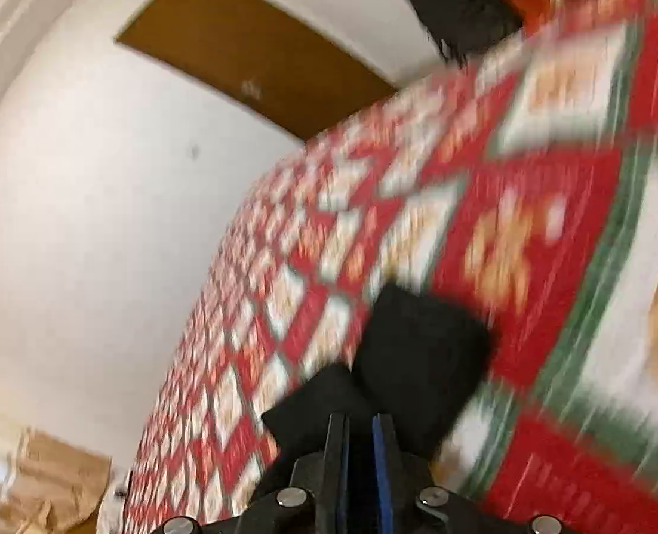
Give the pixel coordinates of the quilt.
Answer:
(621, 276)

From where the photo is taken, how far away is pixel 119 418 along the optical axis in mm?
2059

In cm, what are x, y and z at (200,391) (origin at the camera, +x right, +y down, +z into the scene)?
(-26.9, 24.7, 69.2)

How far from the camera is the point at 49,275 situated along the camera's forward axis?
6.256 ft

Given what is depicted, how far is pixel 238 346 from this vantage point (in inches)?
24.10

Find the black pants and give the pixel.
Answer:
[412,354]

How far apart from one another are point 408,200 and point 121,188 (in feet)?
7.609

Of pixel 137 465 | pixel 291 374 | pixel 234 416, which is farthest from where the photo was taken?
pixel 137 465

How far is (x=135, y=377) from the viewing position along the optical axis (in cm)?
211.7

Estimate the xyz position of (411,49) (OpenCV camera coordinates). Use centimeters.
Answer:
(54.3, -158.0, 224.8)

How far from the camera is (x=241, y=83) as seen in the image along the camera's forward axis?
226.8cm

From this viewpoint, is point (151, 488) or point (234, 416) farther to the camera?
point (151, 488)

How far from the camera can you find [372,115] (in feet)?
2.114

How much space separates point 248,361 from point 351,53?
2705mm

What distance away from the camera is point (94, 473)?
153.0cm

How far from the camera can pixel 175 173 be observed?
221.8 cm

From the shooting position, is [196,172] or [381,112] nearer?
[381,112]

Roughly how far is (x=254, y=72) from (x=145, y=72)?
0.775 metres

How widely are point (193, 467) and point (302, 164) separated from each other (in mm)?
708
